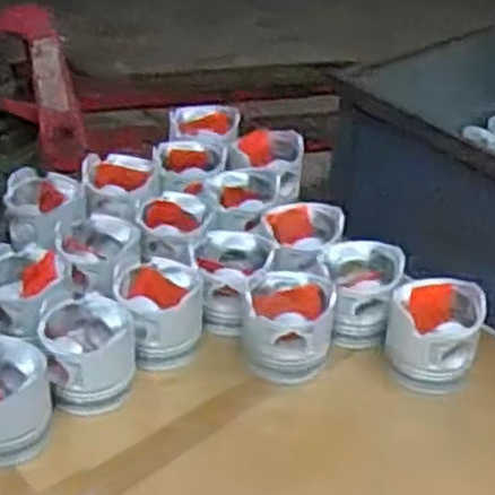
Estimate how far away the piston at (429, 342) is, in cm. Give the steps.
Edge pixels: (435, 278), (435, 393)
Real size ≈ 12.0 cm
Apparent size = 393 - 278 = 115 px
Focal length ≈ 900 px
Depth = focal length * real size / apparent size = 900 * 12.0 / 115 = 93.9 cm
